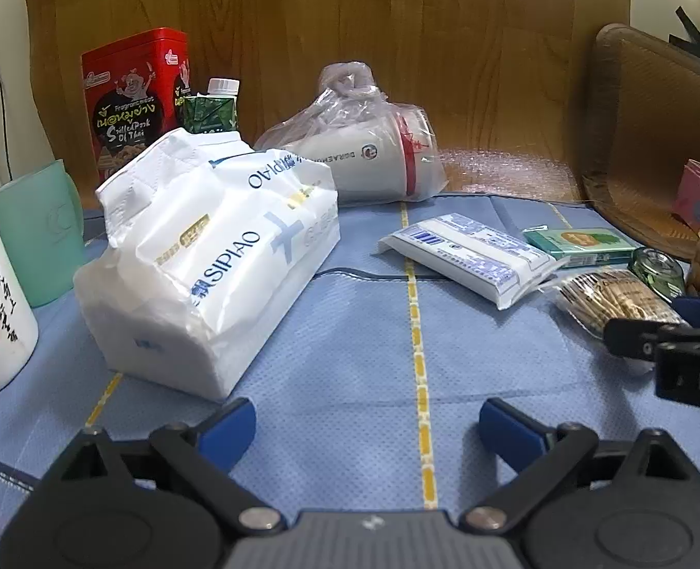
the point at 199,268 distance from the point at 640,109 (cm): 47.8
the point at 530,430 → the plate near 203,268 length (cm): Not in this picture
